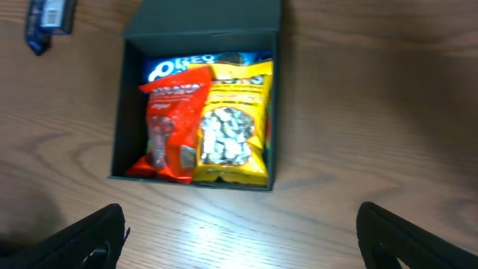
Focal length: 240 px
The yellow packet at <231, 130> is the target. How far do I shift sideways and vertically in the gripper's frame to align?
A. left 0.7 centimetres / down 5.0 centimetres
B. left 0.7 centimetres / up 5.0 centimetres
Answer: A.
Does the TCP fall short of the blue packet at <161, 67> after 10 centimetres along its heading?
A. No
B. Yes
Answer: B.
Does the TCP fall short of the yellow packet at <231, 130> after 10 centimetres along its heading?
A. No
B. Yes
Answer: B.
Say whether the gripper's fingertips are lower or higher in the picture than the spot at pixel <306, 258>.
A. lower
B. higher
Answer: B.
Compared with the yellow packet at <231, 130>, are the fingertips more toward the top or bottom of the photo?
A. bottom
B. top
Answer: A.
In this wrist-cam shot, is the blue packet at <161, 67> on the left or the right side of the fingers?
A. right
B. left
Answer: B.
